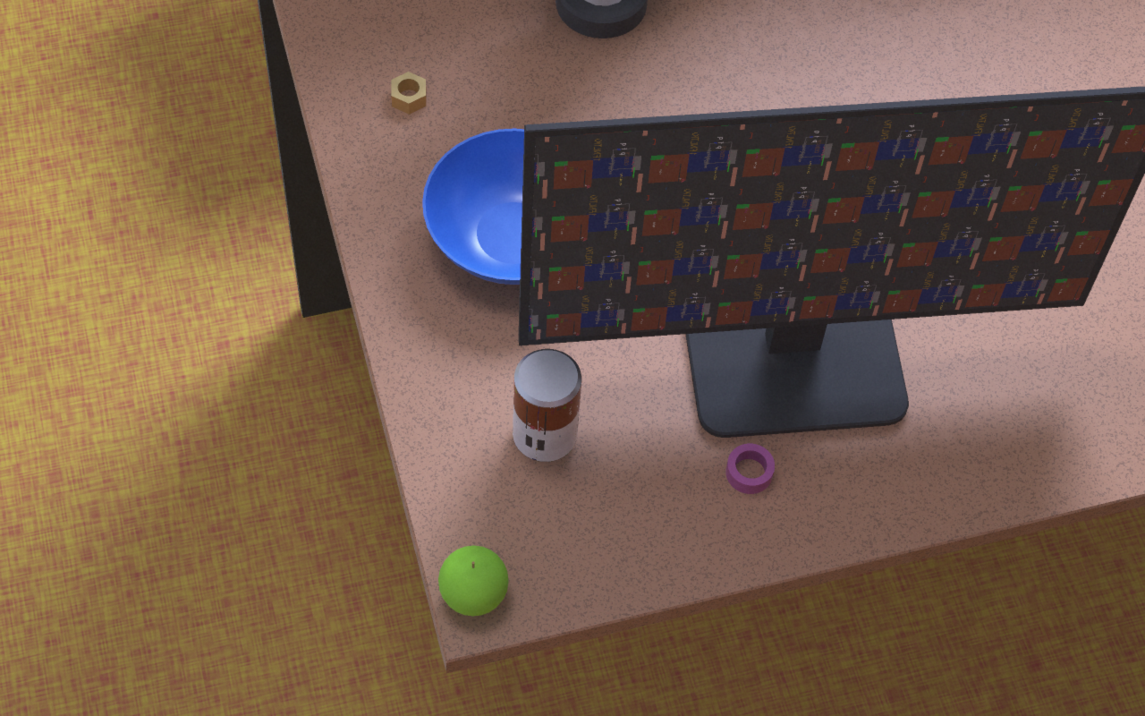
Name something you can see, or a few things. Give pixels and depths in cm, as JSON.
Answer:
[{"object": "monitor", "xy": [819, 236], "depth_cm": 202.1}]

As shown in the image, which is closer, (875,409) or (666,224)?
(666,224)

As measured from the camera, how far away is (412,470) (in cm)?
215.2

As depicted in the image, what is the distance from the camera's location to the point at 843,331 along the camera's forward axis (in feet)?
7.358

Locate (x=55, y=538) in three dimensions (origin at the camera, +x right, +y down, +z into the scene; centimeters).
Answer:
(-73.3, 25.6, 302.0)

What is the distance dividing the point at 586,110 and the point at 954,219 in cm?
52.8

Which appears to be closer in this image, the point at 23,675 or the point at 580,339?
the point at 580,339

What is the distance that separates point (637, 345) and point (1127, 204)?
52.3 cm

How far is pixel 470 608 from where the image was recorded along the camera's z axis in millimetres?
2035

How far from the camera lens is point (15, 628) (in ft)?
9.674

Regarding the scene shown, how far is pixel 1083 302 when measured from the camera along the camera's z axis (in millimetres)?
2183

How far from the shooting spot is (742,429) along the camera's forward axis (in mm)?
2179

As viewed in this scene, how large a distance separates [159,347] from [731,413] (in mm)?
1268

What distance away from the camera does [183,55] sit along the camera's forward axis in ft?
11.361

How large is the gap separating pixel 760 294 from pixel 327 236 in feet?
3.604

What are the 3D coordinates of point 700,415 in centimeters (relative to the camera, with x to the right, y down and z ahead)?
(13.2, 5.9, 218.6)

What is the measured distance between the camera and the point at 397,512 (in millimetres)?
3061

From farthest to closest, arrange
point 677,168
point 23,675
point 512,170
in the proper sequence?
point 23,675 > point 512,170 > point 677,168
